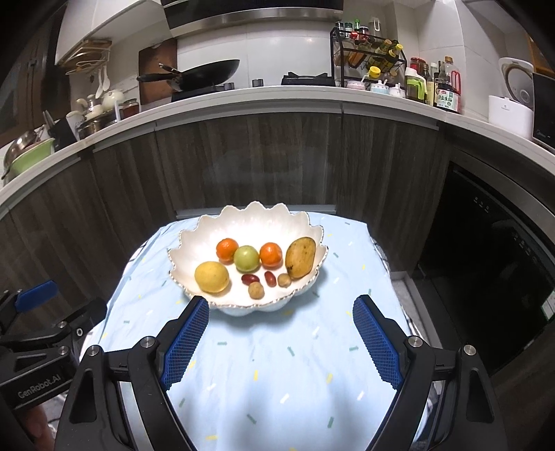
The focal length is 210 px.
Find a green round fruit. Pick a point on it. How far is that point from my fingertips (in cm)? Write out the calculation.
Where the fingertips would meet: at (282, 297), depth ≈ 12.9 cm
Green round fruit: at (245, 257), depth ≈ 37.3 cm
Forward = object depth − fingertip depth = 37.3 − 12.9 = 24.4 cm
Right of the fingertips ≈ -6.3 cm
Down from the fingertips ≈ -0.3 cm
Straight-line distance = √(forward² + right² + down²) = √(24.4² + (-6.3)² + (-0.3)²) = 25.2 cm
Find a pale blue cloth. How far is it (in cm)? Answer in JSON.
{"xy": [290, 378], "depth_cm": 23.3}
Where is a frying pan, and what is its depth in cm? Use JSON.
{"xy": [211, 74], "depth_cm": 61.3}
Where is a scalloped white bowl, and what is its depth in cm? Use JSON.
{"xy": [257, 224], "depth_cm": 47.2}
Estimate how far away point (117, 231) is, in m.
0.777
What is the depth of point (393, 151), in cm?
57.1
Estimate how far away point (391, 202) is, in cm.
68.1
